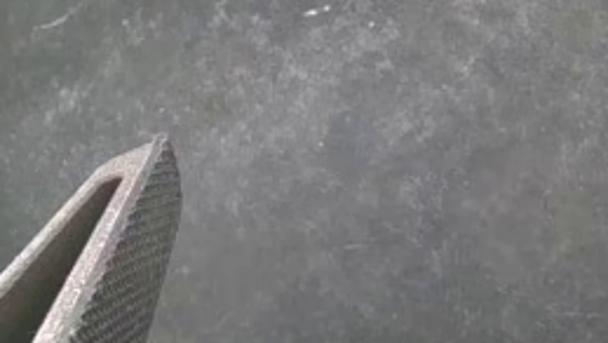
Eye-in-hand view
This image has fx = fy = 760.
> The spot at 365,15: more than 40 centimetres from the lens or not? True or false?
False.
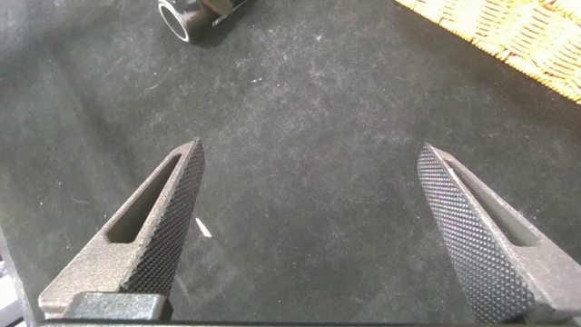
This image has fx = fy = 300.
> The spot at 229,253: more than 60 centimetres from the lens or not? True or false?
False.
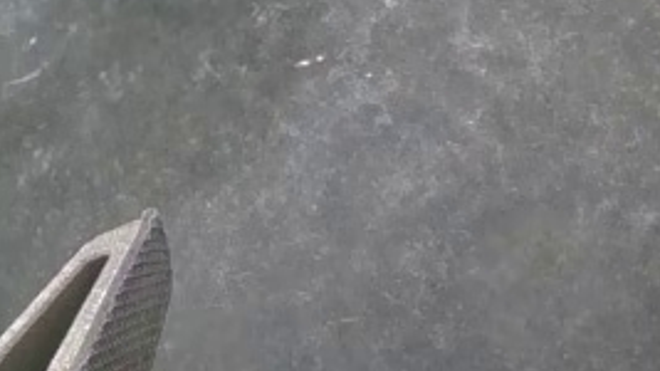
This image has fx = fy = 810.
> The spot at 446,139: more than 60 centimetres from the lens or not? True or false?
False.
